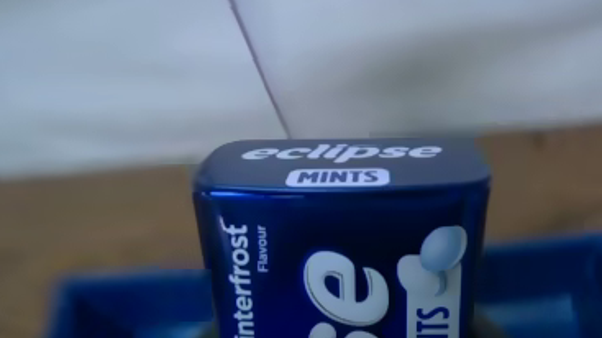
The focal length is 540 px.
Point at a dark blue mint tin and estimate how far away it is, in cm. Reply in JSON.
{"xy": [345, 243], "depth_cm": 6.6}
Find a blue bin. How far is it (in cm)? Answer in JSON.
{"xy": [583, 325], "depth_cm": 31.7}
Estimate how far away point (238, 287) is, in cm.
6.9
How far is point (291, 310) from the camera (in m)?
0.07
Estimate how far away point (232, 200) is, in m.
0.07
